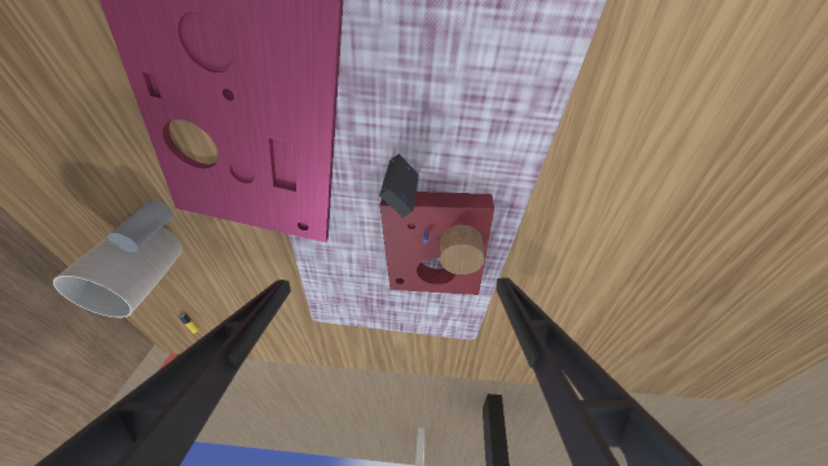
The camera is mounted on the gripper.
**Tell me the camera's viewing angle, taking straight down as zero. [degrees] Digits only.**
42

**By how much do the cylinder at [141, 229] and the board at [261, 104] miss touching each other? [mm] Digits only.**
18

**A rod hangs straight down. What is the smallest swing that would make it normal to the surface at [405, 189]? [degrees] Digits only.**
90

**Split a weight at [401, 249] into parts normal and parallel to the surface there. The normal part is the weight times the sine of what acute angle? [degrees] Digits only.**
90

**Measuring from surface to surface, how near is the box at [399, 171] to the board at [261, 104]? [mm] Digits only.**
49

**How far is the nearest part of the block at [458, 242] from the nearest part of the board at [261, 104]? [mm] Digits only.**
49

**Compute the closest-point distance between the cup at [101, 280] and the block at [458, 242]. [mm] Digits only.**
249

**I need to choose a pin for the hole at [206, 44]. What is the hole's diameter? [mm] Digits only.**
36

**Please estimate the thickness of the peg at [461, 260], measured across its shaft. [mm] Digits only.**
39

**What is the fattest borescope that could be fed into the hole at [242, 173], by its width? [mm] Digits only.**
22

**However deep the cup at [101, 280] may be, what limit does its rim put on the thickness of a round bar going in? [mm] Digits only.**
64

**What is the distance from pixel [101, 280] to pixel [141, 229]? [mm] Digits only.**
56

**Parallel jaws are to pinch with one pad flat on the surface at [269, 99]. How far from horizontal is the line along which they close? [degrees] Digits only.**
90

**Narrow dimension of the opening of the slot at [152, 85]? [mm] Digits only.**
8

